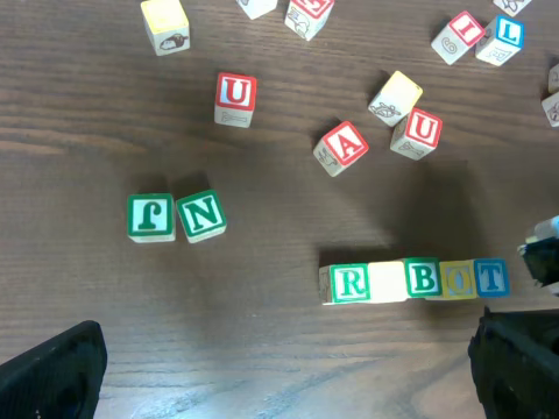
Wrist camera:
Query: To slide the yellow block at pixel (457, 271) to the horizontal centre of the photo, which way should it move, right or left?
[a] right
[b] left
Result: b
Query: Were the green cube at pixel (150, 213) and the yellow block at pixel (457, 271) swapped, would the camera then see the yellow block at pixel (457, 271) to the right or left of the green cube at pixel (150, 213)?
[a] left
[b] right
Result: a
